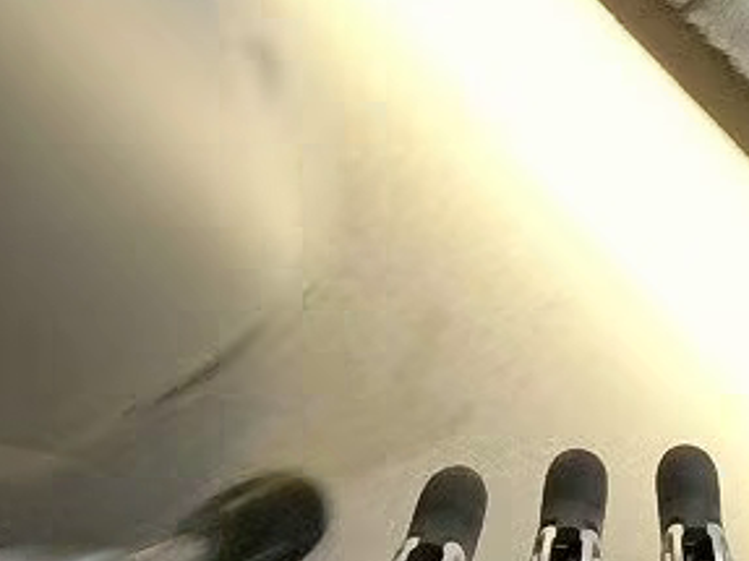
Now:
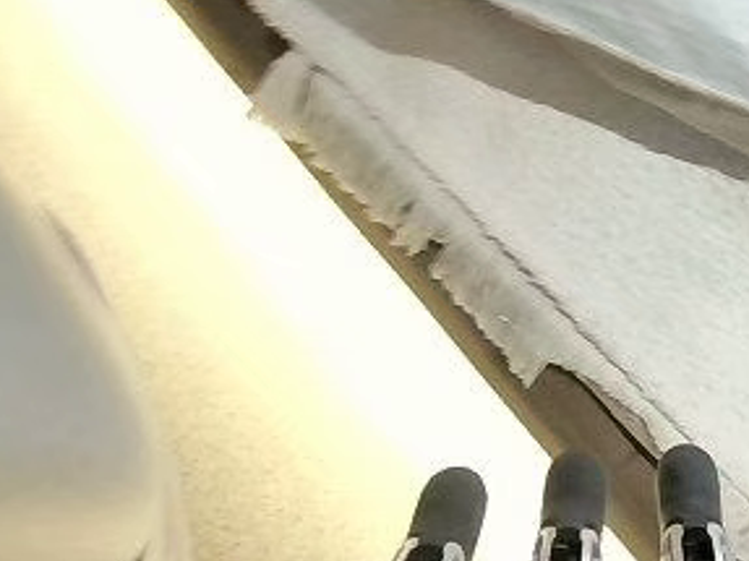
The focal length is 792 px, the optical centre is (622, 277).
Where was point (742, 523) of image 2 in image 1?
out of view
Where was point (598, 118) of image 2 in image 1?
out of view
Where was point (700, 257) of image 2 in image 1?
out of view
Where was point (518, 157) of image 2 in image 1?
out of view
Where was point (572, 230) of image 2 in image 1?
out of view
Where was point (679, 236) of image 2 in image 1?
out of view
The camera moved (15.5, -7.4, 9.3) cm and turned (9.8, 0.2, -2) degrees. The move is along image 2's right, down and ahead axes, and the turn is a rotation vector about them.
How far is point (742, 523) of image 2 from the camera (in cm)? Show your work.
Same point in image 1: out of view, so can't triangulate
Depth ≈ 36.8 cm
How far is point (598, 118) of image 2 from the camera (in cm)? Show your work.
Same point in image 1: out of view, so can't triangulate
Depth ≈ 38.6 cm
